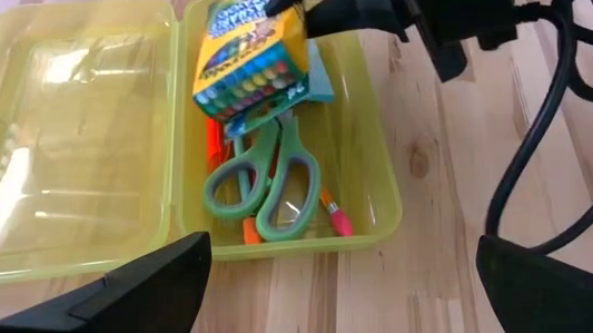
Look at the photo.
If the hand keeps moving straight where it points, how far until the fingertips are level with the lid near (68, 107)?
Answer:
6.9 in
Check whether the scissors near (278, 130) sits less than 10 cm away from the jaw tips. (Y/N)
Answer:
N
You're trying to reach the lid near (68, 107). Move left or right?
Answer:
left
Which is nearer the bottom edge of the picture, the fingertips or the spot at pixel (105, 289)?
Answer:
the spot at pixel (105, 289)
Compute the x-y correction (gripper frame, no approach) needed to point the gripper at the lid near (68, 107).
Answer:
left 7.8 in / up 0.8 in
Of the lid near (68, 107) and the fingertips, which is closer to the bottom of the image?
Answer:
the fingertips
